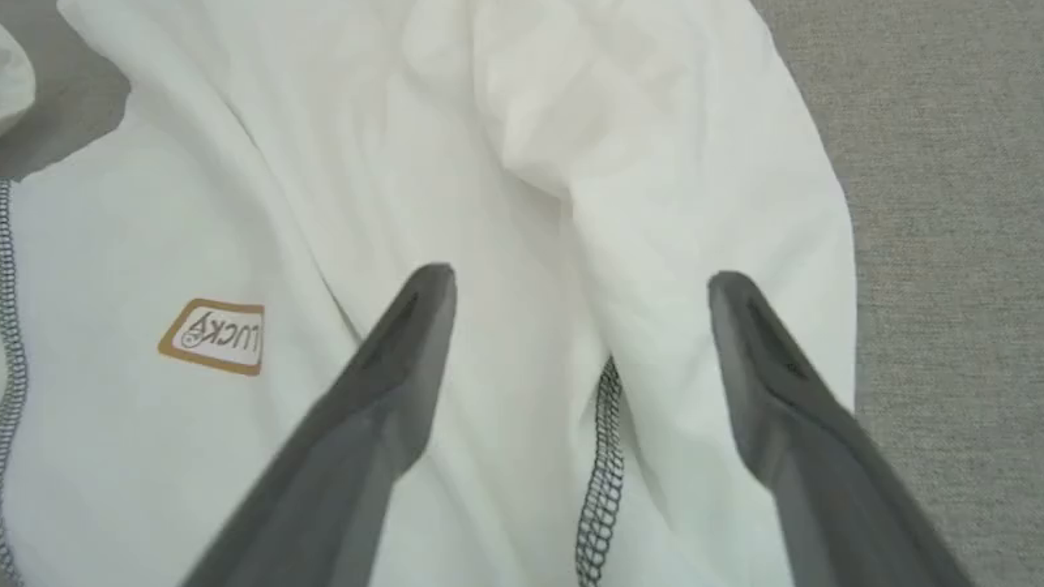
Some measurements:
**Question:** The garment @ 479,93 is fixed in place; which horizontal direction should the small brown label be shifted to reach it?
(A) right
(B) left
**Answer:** A

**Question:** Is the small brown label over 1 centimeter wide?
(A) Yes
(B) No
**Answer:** A

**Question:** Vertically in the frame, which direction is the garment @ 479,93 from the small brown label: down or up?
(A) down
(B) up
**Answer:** B

